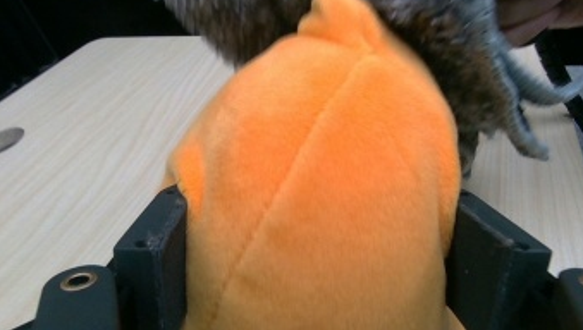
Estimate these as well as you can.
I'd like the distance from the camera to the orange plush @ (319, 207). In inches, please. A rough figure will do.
The camera is 3 inches from the orange plush @ (319, 207).

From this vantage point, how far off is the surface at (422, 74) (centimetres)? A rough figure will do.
Maybe 9 centimetres.

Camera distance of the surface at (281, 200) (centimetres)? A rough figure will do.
Estimated at 7 centimetres.

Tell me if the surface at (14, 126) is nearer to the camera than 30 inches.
yes

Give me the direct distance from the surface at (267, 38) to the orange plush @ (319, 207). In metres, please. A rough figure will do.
Approximately 0.07 metres.

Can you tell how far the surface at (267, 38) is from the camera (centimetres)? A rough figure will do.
Close to 12 centimetres.

